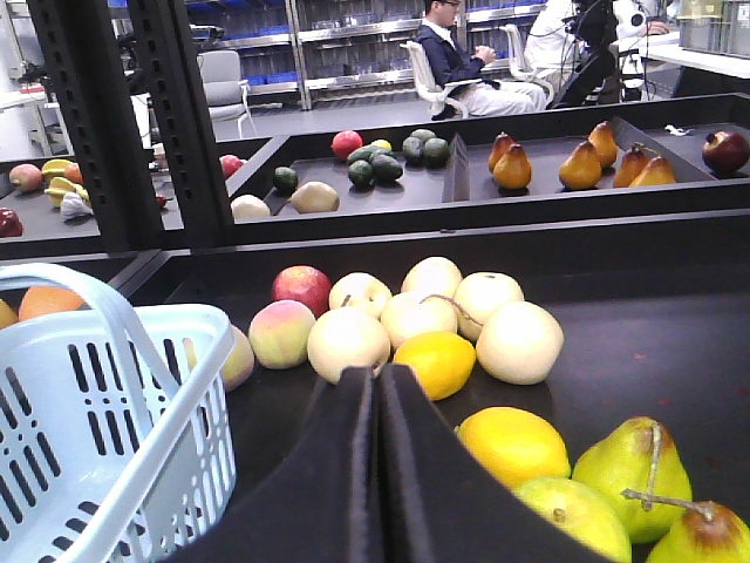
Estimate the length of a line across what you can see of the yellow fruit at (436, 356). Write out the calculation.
True span ~ 6.5 cm
Edges: (416, 335), (463, 384)
Span in the image = sqrt((463 - 416)**2 + (384 - 335)**2) = 68 px
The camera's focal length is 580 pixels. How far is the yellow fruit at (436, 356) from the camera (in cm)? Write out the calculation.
Depth = focal length * true span / span in the image = 580 * 6.5 / 68 = 55.4 cm
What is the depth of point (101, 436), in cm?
51.1
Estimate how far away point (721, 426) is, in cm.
49.2
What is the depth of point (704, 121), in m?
1.456
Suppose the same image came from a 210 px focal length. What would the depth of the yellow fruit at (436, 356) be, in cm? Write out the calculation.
Depth = focal length * true span / span in the image = 210 * 6.5 / 68 = 20.1 cm
